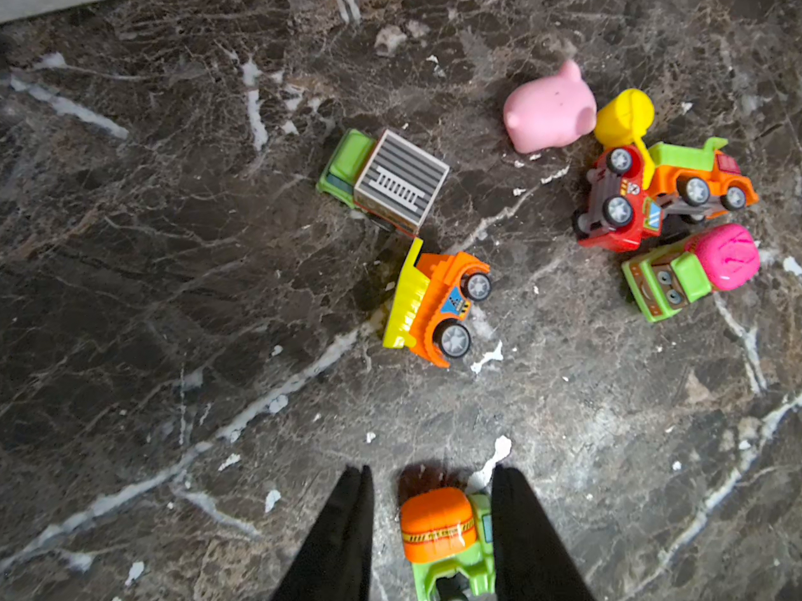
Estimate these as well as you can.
The forward offset of the toy cars at pixel (x=434, y=303) from the gripper's fingertips along the tool axis is 0.081 m.
